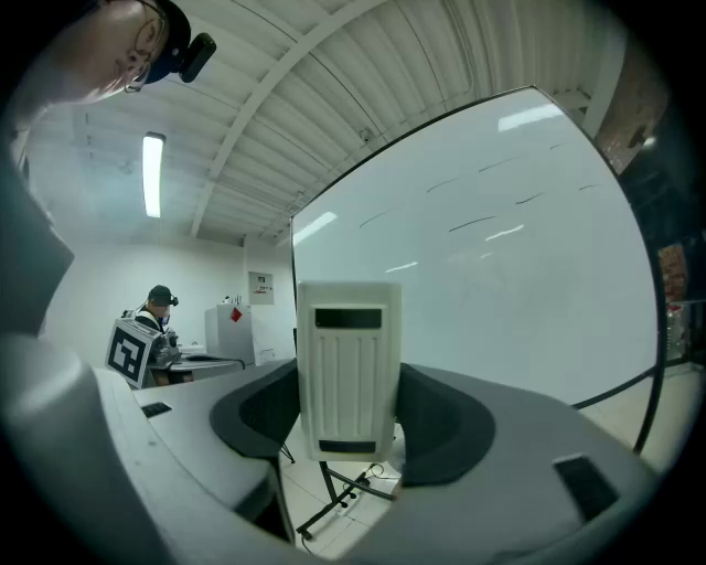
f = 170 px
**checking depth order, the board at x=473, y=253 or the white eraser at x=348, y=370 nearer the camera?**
The white eraser

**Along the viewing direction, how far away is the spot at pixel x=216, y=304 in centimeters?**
~190.9 cm

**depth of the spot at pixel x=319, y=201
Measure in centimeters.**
~62.9 cm

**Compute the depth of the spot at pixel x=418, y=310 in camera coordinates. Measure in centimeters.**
~37.5 cm

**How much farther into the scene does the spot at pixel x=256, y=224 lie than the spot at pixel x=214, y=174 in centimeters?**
~112.1 cm

